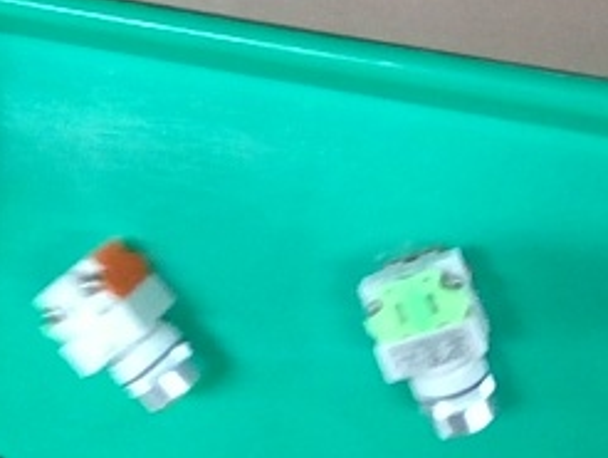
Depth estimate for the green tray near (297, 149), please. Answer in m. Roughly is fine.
That's 0.36 meters.
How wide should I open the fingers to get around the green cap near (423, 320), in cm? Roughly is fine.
Probably around 4 centimeters.
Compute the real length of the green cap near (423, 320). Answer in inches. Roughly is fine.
Roughly 3 inches.
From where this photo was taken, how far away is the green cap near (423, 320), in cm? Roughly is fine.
Roughly 33 centimeters from the viewpoint.
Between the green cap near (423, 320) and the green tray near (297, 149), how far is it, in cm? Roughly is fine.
~8 centimeters
